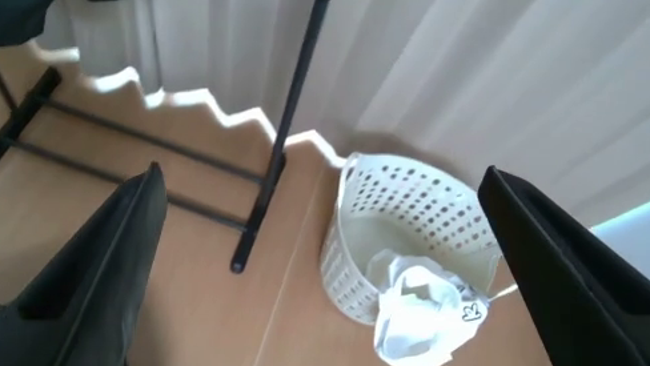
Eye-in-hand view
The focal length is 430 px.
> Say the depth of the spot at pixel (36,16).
0.63 meters
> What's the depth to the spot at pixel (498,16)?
0.92 meters
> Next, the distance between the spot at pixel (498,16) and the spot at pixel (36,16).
0.86 meters
